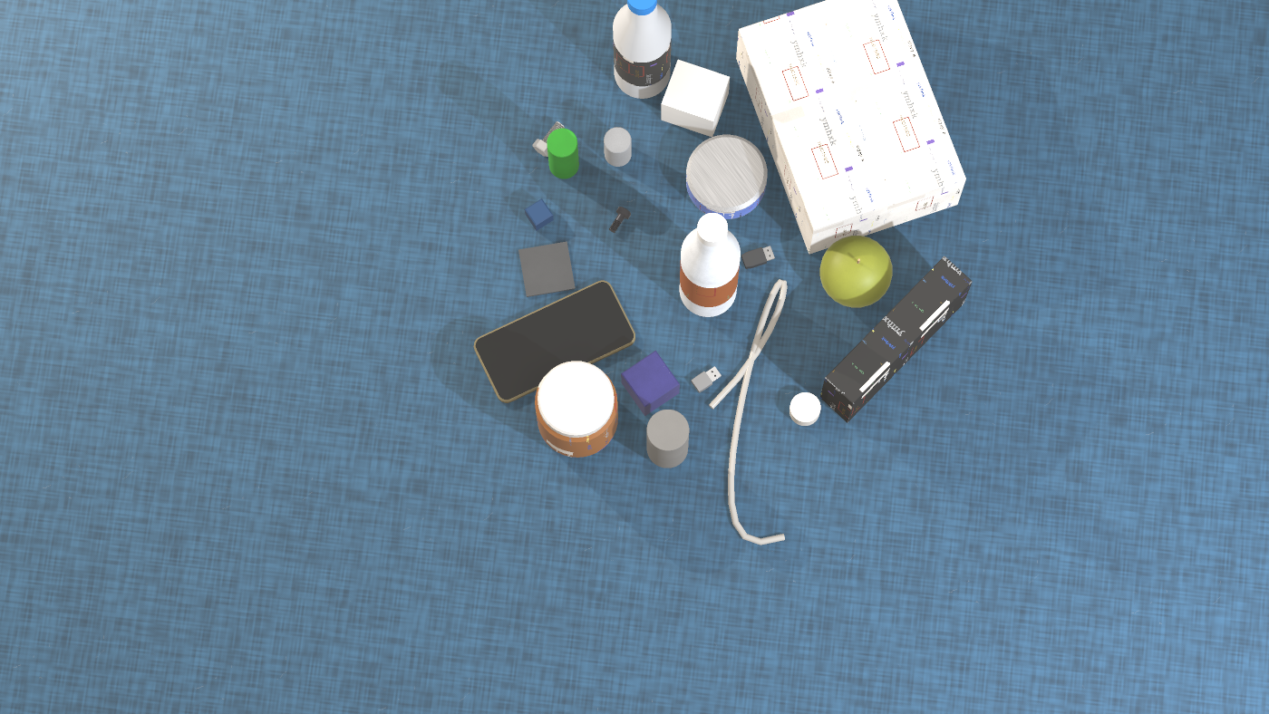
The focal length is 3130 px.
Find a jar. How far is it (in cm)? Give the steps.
Location: (576, 409)
Endpoints: (535, 412), (617, 406)
Apparent size = sqrt((617 - 535)^2 + (412 - 406)^2) = 82 px
True size ≈ 8.2 cm
Distance from the camera = focal length * true size / apparent size = 3130 * 8.2 / 82 = 313.0 cm
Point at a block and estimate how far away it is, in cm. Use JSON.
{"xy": [650, 382], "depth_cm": 321.0}
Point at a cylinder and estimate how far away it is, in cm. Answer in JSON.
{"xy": [563, 153], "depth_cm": 323.4}
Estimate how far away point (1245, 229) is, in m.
3.29
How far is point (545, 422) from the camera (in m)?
3.16
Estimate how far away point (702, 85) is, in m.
3.28
